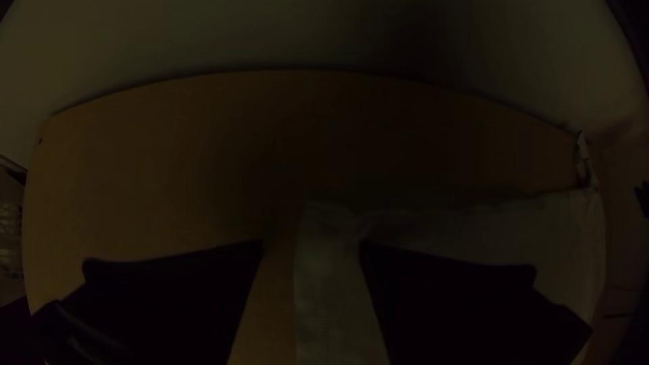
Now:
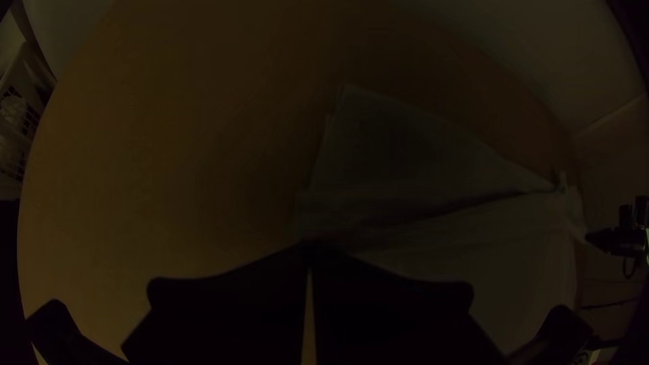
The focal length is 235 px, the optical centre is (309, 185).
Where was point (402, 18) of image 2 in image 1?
[439, 116]
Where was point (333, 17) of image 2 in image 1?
[303, 198]
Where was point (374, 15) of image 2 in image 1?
[388, 142]
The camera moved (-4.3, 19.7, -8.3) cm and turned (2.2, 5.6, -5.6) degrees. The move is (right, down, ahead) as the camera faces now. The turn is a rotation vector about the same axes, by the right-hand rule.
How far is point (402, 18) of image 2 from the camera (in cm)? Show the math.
Match in image 1: (439, 116)
Lens distortion: too large to triangulate
Estimated depth: about 24.7 cm
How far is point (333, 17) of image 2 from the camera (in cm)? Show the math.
Match in image 1: (303, 198)
Lens distortion: too large to triangulate
Estimated depth: about 21.0 cm
